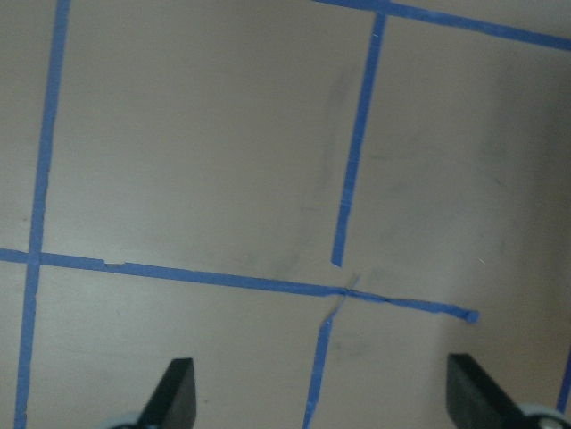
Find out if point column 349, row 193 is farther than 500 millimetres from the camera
no
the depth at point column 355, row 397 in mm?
around 369 millimetres
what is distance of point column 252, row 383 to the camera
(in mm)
around 359 millimetres
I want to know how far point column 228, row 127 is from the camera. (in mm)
around 335 millimetres
